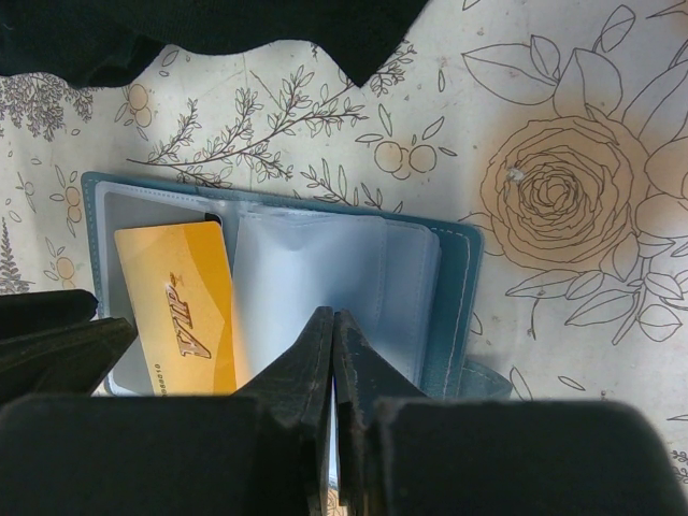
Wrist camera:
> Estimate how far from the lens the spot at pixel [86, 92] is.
0.189 m
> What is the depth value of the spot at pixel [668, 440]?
0.123 m
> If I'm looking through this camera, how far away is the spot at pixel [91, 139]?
0.193 m
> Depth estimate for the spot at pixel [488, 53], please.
0.123 m
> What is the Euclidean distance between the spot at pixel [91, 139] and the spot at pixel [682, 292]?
0.213 m
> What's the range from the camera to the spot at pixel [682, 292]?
0.116 m
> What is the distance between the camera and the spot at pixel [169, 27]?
0.107 m
